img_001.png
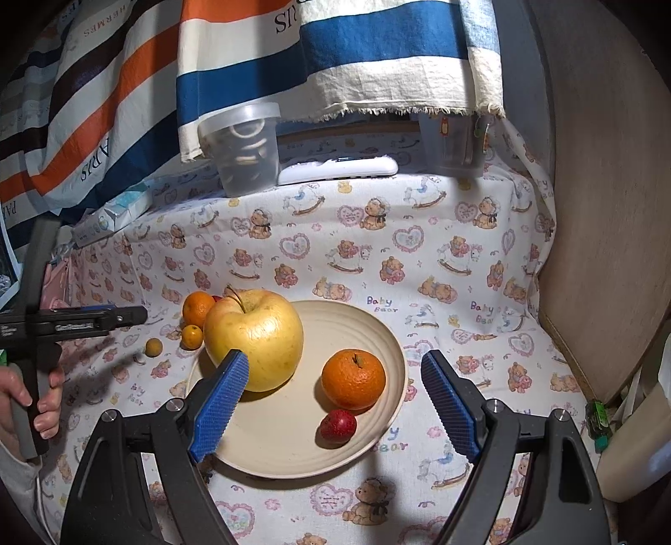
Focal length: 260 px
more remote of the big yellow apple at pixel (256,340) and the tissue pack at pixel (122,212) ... The tissue pack
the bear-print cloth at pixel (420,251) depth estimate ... 287 mm
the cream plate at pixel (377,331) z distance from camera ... 243 mm
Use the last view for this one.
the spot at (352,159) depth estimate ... 264 mm
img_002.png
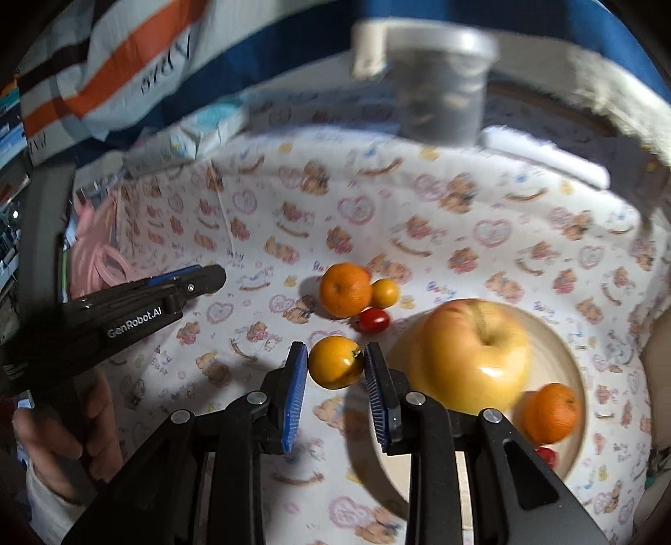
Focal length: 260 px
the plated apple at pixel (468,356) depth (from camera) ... 124 mm
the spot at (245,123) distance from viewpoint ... 296 mm
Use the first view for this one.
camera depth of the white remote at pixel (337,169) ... 264 mm
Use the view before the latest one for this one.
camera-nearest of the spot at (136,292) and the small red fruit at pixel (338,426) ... The small red fruit at pixel (338,426)
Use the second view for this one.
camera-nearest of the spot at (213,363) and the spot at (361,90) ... The spot at (213,363)
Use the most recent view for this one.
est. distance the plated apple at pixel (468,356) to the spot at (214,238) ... 334 mm
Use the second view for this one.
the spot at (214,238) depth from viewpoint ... 329 mm
